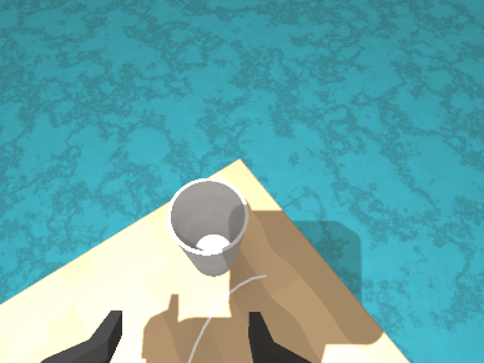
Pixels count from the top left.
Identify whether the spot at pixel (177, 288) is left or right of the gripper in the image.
Left
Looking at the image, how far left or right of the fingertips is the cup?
Right by 0.9cm
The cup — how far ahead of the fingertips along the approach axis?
23.2cm
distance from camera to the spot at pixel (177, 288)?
39.8cm
